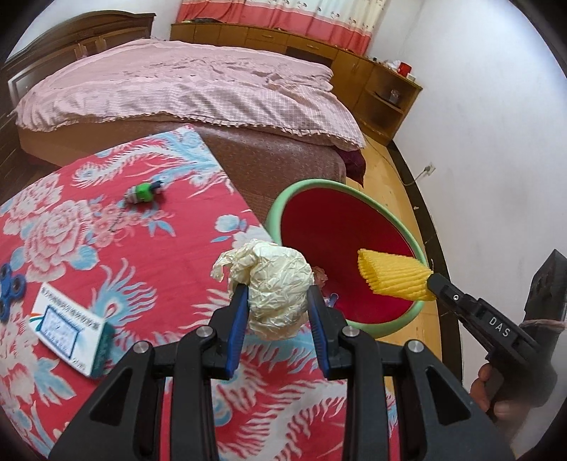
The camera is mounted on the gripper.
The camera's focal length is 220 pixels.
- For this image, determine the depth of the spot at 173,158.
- 257 mm.
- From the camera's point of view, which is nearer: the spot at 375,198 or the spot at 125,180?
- The spot at 125,180.
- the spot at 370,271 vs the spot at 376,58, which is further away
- The spot at 376,58.
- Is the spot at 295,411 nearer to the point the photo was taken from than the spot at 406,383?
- Nope.
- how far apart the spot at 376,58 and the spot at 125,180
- 3284 mm.
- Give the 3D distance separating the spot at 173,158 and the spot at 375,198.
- 1320 mm.
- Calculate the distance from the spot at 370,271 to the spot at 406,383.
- 148 mm.
